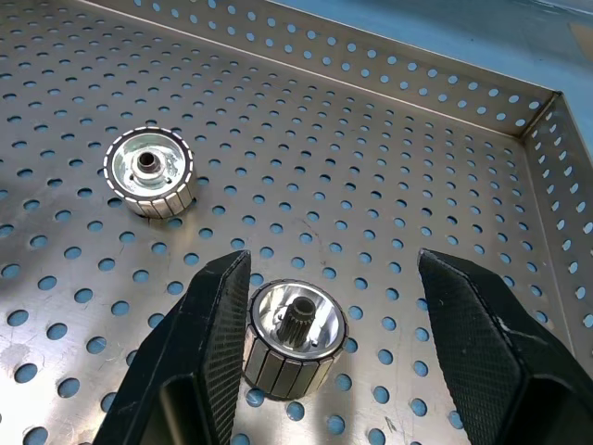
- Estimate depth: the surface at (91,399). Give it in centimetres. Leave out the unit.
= 12.2
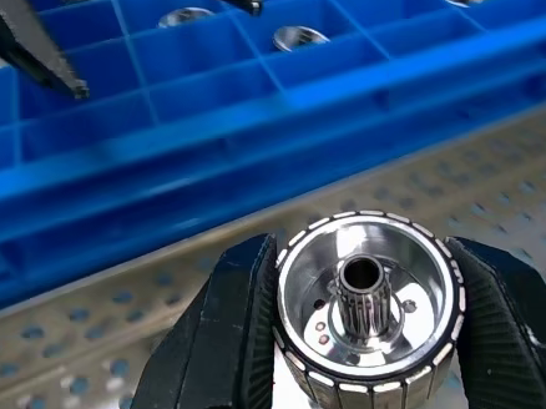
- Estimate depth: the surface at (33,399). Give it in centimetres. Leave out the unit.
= 17.2
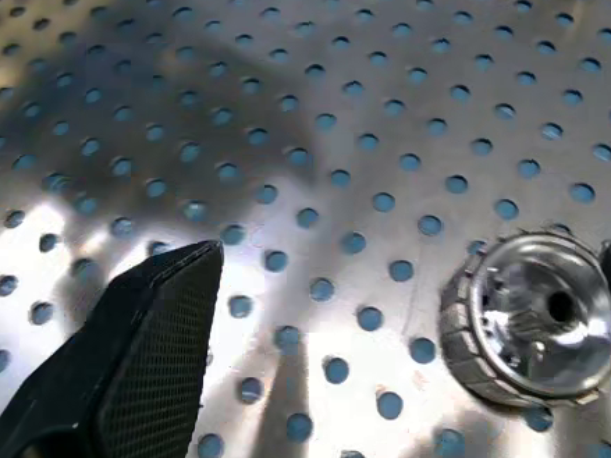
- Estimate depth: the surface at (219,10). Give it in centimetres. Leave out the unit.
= 19.8
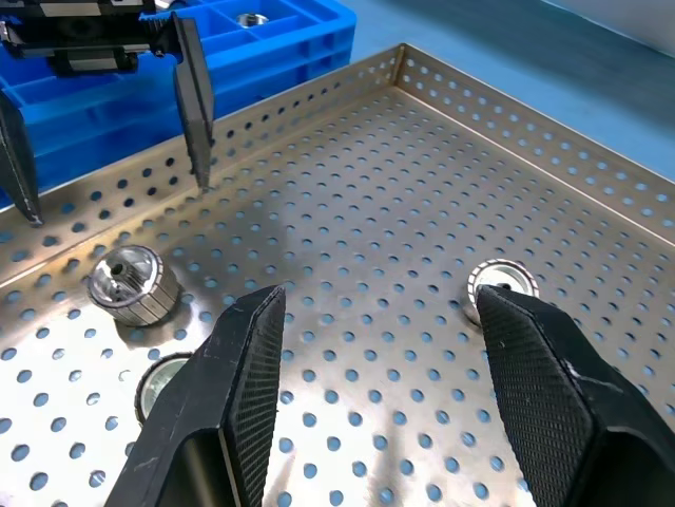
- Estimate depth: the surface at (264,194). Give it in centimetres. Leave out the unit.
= 27.3
